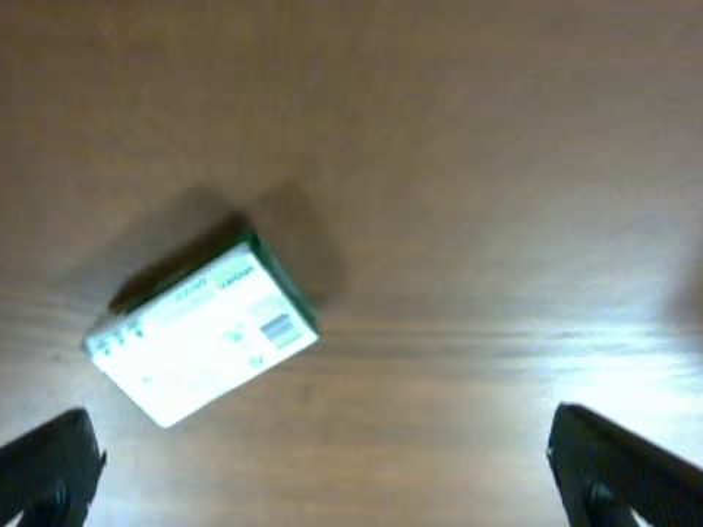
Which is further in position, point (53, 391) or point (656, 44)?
point (53, 391)

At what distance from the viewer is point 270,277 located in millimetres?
206

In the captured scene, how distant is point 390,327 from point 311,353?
44mm

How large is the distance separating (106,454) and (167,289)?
12.8cm

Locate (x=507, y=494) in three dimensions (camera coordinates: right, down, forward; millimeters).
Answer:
(95, 141, 292)

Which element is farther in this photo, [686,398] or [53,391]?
[686,398]

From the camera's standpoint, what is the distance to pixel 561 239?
23.6 centimetres

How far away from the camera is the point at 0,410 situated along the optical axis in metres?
0.253

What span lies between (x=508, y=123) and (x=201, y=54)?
138mm

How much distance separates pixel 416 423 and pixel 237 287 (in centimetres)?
13.4

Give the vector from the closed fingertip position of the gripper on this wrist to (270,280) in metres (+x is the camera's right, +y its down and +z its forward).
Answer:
(-0.030, -0.027, 0.111)

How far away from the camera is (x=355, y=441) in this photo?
0.894ft

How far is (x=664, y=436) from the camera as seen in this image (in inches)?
11.13

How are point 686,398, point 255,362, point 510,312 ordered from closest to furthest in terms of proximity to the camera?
point 255,362 → point 510,312 → point 686,398

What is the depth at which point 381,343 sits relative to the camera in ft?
0.824

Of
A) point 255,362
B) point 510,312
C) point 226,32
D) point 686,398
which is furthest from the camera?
point 686,398

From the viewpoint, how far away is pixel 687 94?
0.216m

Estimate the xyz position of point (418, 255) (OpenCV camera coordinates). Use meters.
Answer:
(0.032, -0.004, 0.235)

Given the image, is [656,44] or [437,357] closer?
[656,44]

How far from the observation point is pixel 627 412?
0.275 meters

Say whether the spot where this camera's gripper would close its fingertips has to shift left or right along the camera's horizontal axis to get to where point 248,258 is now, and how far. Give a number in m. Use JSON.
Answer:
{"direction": "left", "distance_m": 0.039}

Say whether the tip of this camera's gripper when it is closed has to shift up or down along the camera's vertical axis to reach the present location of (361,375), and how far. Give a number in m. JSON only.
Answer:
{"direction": "down", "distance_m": 0.027}

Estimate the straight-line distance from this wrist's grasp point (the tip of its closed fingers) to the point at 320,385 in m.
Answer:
0.167

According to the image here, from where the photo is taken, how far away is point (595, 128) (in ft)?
0.717

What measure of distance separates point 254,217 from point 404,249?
7.4cm

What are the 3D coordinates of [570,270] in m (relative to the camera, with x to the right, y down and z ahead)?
(0.109, 0.003, 0.242)

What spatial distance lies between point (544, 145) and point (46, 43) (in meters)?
0.221
